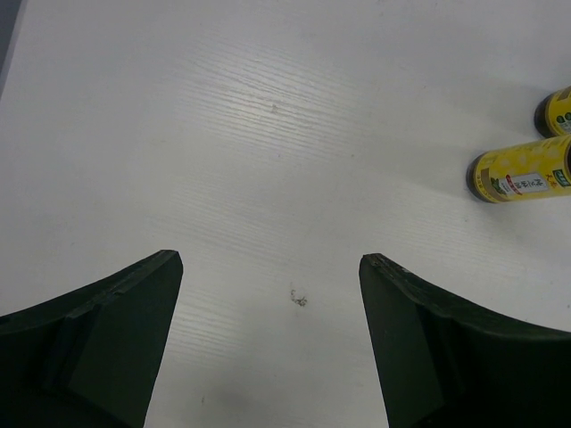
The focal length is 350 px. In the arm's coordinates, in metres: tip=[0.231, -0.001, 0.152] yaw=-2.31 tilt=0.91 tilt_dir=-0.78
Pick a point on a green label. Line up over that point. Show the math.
Green label: pixel (558, 173)
Spot straight below the gripper: (265, 245)
Offset right in the image ~ 0.169 m
Offset up in the image ~ 0.046 m
Image right, in the arm's axes = (cos(yaw), sin(yaw)) = (cos(-2.31), sin(-2.31)) = (-0.674, -0.739)
Image up, in the arm's axes = (-sin(yaw), cos(yaw)) = (0.739, -0.674)
Move = offset right * image right + offset up * image up = 0.169 * (-0.674, -0.739) + 0.046 * (0.739, -0.674) = (-0.080, -0.156) m
Target = tip + move = (0.231, -0.001) + (-0.080, -0.156) = (0.151, -0.157) m
Distance to move = sqrt((-0.080)**2 + (-0.156)**2) = 0.175 m
Lined up already (within 0.02 m)? 0.175 >= 0.02, so no
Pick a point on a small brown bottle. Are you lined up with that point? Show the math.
Small brown bottle: pixel (551, 118)
Spot straight below the gripper: (265, 245)
Offset right in the image ~ 0.229 m
Offset up in the image ~ 0.103 m
Image right, in the arm's axes = (cos(yaw), sin(yaw)) = (cos(-2.31), sin(-2.31)) = (-0.674, -0.739)
Image up, in the arm's axes = (-sin(yaw), cos(yaw)) = (0.739, -0.674)
Move = offset right * image right + offset up * image up = 0.229 * (-0.674, -0.739) + 0.103 * (0.739, -0.674) = (-0.078, -0.239) m
Target = tip + move = (0.231, -0.001) + (-0.078, -0.239) = (0.153, -0.240) m
Distance to move = sqrt((-0.078)**2 + (-0.239)**2) = 0.251 m
Lined up (within 0.02 m)? 0.251 >= 0.02, so no
